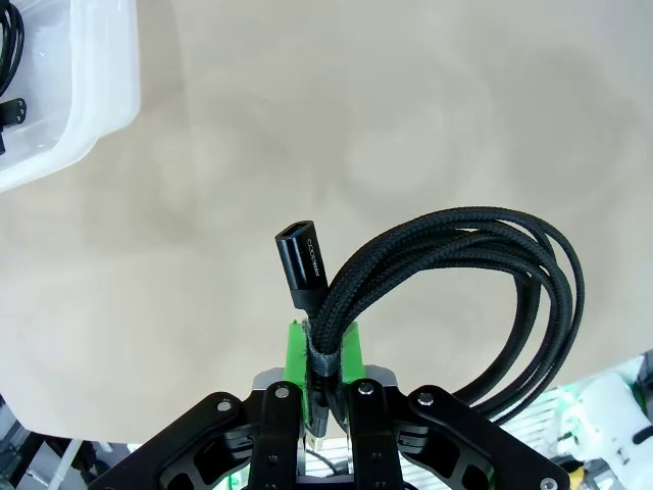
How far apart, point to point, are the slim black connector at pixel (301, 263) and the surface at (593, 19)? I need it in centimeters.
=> 36.1 cm
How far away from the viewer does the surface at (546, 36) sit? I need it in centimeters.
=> 24.1 cm
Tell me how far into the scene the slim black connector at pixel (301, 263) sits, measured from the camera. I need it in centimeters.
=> 13.2 cm
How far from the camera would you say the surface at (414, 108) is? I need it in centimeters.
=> 26.5 cm
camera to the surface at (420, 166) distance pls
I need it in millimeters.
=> 281 mm
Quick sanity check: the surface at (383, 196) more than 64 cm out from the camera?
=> no
